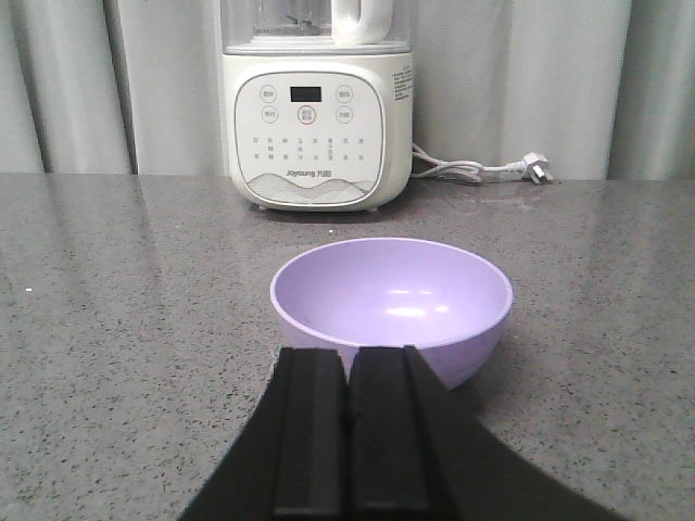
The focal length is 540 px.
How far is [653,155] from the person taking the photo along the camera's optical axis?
2.256ft

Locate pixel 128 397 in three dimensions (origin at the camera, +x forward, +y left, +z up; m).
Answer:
(0.305, 0.124, -0.088)

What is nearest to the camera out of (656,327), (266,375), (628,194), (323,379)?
(323,379)

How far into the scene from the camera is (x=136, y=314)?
394mm

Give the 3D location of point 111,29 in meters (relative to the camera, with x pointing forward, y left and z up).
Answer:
(0.712, 0.312, 0.280)

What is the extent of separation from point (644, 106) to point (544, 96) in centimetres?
12.4

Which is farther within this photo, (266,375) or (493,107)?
(493,107)

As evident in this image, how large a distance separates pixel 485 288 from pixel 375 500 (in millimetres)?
257

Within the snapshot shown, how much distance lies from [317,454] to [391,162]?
481 mm

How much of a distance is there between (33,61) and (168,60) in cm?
20.7

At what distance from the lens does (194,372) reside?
12.80 inches

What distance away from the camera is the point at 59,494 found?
0.798 ft

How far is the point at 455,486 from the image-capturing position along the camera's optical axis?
67mm

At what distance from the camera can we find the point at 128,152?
2.510ft

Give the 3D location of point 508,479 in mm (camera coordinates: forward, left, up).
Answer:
(69, -20, -30)

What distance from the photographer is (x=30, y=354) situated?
0.348 m

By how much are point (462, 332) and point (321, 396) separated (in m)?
0.240

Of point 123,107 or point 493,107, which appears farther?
point 123,107

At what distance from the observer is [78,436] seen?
27.7 cm

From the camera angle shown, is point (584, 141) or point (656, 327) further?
point (584, 141)

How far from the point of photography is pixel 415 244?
36.0cm

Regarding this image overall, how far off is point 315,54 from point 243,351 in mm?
298

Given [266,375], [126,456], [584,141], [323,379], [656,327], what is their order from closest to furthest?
1. [323,379]
2. [126,456]
3. [266,375]
4. [656,327]
5. [584,141]
